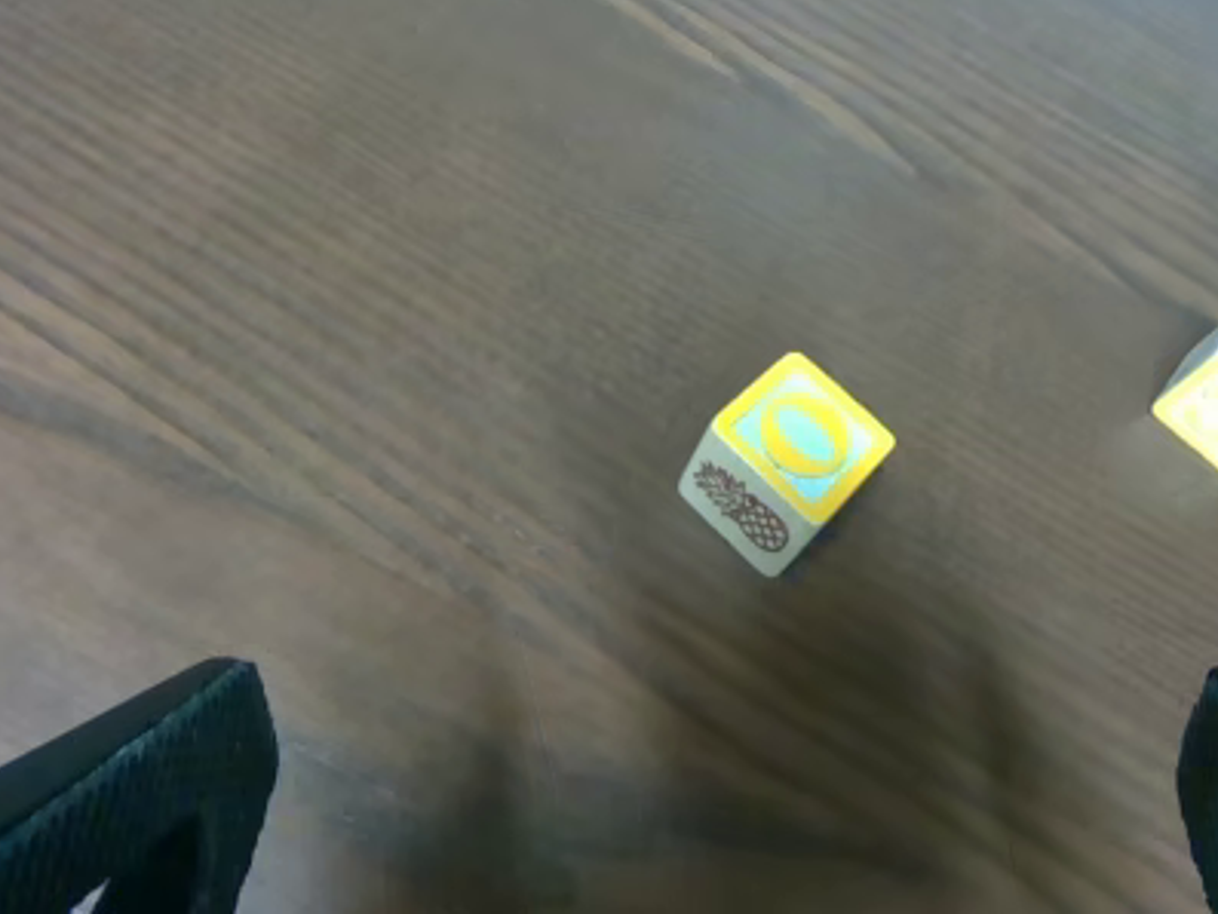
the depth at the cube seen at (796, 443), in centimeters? Roughly 19.7 centimeters.
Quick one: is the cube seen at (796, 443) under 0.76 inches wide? No.
